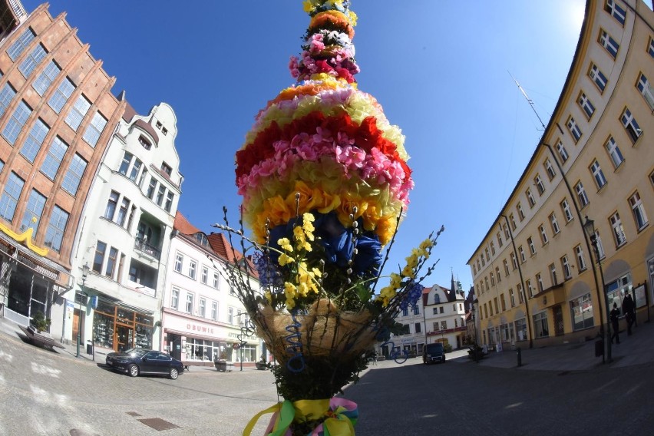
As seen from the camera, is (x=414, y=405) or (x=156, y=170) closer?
(x=414, y=405)

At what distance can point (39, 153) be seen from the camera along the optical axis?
1672cm

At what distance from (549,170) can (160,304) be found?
26.6 m

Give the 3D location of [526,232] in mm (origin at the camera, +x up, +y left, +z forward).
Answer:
(-1143, -15211, 27219)

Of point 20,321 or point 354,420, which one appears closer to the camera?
point 354,420

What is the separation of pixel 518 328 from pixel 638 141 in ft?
66.5

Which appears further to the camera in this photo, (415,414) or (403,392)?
(403,392)

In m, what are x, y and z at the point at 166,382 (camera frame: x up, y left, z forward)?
(-6.17, 6.03, 13.37)

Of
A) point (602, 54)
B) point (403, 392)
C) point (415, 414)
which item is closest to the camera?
point (415, 414)

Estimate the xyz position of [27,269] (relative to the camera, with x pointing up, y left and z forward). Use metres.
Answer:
(-2.15, 12.44, 14.80)

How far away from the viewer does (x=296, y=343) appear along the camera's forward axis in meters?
1.56

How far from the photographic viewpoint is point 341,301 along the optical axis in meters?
1.63

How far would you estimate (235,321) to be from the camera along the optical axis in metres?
35.0

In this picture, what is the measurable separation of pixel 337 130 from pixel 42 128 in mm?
20969

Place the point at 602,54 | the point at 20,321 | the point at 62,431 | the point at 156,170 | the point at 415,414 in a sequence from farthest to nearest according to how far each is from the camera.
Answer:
the point at 156,170
the point at 602,54
the point at 20,321
the point at 415,414
the point at 62,431

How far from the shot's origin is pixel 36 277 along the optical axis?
601 inches

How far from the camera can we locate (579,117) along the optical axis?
18500 millimetres

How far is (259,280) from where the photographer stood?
208cm

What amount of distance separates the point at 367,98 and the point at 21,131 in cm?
2000

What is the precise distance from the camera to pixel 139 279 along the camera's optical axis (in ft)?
74.0

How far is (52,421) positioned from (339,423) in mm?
5544

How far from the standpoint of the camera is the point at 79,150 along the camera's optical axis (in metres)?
18.9

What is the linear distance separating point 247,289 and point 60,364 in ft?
41.1
